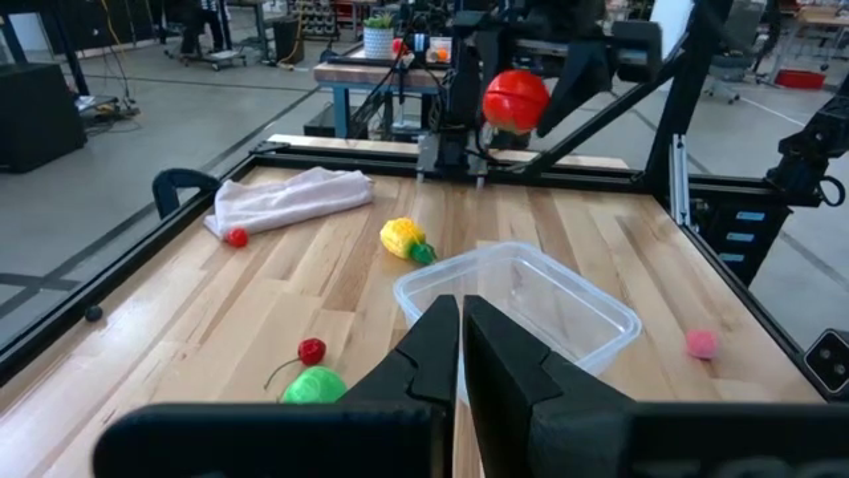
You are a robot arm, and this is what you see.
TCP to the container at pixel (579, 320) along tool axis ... 0.274m
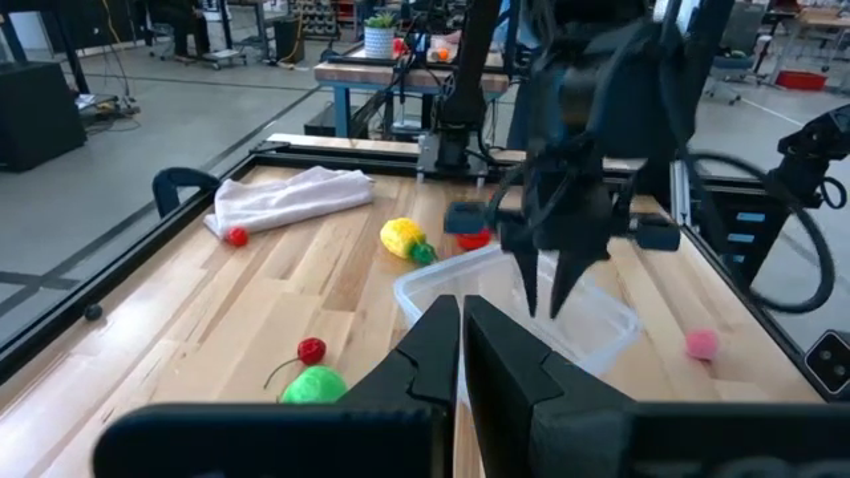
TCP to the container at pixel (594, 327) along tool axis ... 0.253m
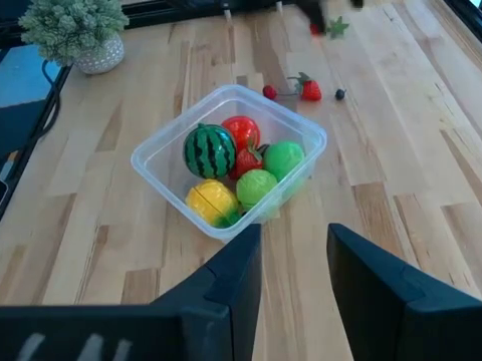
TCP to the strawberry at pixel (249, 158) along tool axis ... 0.266m
